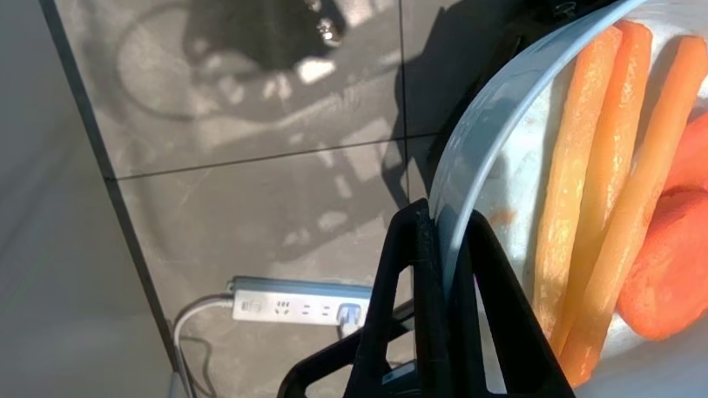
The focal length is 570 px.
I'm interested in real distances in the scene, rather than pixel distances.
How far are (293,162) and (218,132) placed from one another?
10.1 centimetres

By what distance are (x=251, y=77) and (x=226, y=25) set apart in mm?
64

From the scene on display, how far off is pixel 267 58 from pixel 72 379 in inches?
16.11

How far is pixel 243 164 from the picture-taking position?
29.57 inches

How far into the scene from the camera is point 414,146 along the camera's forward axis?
78.0 cm

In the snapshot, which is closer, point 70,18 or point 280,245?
point 70,18

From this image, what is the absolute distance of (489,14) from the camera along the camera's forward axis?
2.329ft

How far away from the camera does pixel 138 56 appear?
670 mm

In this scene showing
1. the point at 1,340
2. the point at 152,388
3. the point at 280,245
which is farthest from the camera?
the point at 280,245

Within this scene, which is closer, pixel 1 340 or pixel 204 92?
pixel 1 340

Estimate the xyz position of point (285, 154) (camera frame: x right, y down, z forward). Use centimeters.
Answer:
(-8.8, -5.6, 75.4)

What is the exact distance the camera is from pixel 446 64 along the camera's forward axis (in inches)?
28.78

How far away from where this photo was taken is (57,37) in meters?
0.65

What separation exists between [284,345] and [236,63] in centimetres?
45.0

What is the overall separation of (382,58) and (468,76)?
4.62 inches

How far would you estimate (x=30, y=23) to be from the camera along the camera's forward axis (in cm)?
51.1

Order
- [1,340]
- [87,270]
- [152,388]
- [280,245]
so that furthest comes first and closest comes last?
[280,245]
[152,388]
[87,270]
[1,340]

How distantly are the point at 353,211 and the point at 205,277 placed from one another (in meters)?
0.23

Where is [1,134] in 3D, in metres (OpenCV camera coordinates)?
(-0.250, -0.045, 0.423)

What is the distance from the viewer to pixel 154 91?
69.0 centimetres

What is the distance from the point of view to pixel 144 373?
643 mm

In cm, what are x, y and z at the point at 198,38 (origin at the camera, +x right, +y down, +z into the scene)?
(-17.5, -17.9, 67.0)
